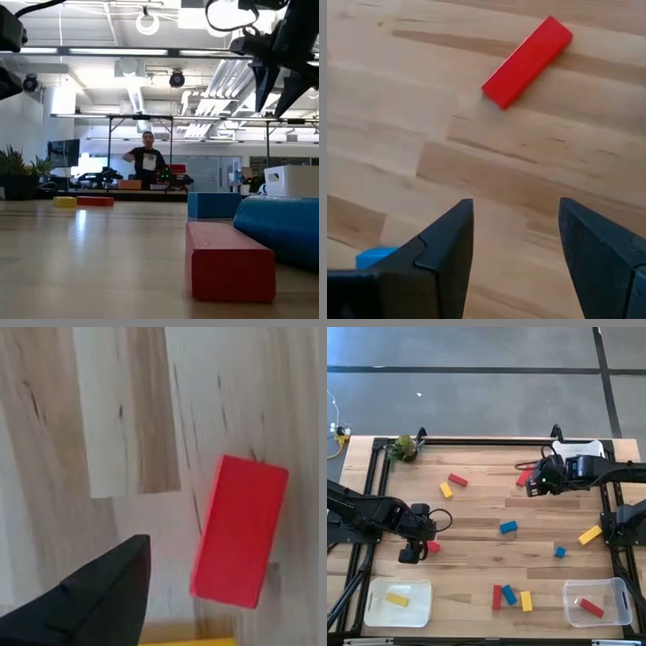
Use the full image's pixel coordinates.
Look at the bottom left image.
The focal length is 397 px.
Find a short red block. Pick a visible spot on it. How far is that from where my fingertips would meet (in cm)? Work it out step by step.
Where the fingertips would meet: pixel (243, 556), depth ≈ 11.0 cm
Short red block: pixel (240, 529), depth ≈ 16.5 cm
Ahead = object depth − fingertip depth = 16.5 − 11.0 = 5.5 cm
Right of the fingertips ≈ 0.4 cm
Down from the fingertips ≈ -0.2 cm
Distance = √(ahead² + right² + down²) = √(5.5² + 0.4² + (-0.2)²) = 5.5 cm
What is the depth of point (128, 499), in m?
0.195
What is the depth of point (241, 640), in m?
0.197
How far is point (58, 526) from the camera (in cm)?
19.6
